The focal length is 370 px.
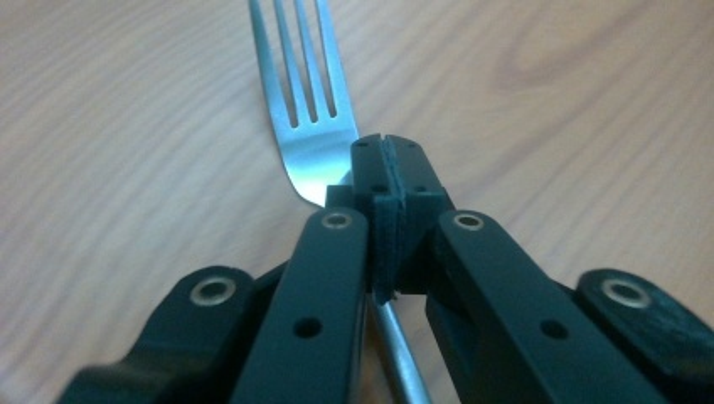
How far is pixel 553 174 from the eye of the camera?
4.88 inches

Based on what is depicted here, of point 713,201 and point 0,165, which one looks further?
point 713,201

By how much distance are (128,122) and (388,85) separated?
2.93 inches

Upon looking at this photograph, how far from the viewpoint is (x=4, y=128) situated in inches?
3.55

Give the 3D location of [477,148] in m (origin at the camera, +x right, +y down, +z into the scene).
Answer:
(0.039, -0.017, 0.119)

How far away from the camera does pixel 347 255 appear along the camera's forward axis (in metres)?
0.067

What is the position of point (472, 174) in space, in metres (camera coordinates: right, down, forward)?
(0.037, -0.009, 0.117)

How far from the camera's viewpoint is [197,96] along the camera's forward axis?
102mm

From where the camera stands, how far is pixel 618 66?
5.38 inches

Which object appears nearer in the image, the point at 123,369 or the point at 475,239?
the point at 123,369

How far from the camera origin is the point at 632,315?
0.057m

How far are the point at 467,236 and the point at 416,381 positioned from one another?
0.047 meters

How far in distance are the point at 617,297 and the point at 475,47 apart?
0.093 meters

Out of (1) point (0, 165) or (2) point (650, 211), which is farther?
(2) point (650, 211)

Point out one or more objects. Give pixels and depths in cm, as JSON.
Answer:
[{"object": "tray", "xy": [127, 169], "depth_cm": 9.5}, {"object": "fork", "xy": [307, 127], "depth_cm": 10.6}]

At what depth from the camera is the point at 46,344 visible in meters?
0.086

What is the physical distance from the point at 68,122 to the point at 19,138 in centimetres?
1.1

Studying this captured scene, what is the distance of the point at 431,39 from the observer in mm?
120
